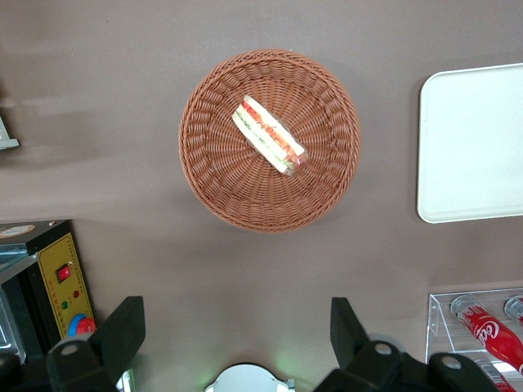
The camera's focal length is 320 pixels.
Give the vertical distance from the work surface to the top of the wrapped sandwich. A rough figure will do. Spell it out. Thirteen centimetres.
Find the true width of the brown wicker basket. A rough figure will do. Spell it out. Twenty-nine centimetres.
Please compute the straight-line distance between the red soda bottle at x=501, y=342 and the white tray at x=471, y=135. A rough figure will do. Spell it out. Thirty-six centimetres.
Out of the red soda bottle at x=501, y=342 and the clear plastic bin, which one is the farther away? The clear plastic bin.
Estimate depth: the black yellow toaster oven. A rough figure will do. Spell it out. Fifty-three centimetres.
